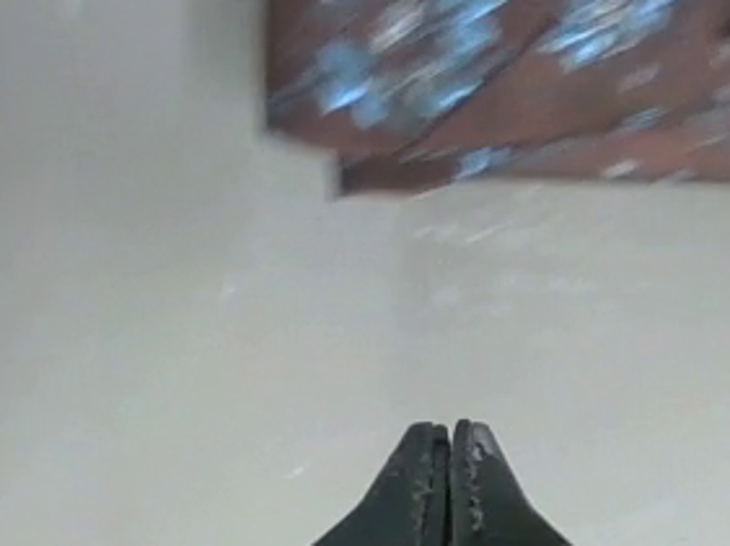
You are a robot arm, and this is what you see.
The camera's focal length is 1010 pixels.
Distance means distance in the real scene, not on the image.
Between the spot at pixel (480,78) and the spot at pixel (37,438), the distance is 11.7 cm.
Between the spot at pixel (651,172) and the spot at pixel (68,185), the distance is 10.9 cm.
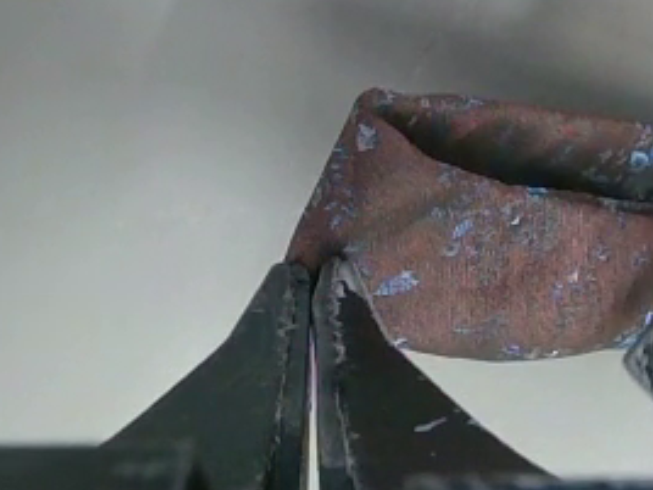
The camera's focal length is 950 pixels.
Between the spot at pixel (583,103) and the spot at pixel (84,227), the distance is 10.5 cm.
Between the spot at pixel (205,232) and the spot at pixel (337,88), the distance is 3.9 cm.
